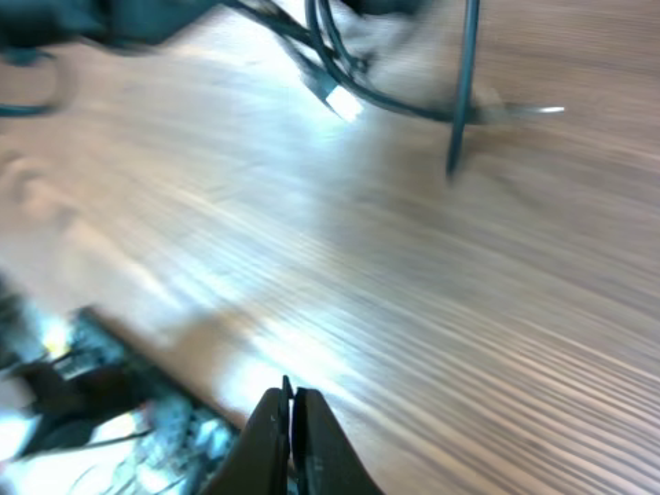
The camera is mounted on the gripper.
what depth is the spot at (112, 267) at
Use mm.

562 millimeters

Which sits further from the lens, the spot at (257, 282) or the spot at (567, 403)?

the spot at (257, 282)

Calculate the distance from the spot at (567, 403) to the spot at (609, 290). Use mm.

84 millimeters

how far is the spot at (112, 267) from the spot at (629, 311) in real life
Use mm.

544 millimeters

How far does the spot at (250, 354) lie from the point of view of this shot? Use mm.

457 millimeters

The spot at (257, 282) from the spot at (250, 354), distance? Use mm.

77 millimeters

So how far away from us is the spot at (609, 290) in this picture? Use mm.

303 millimeters

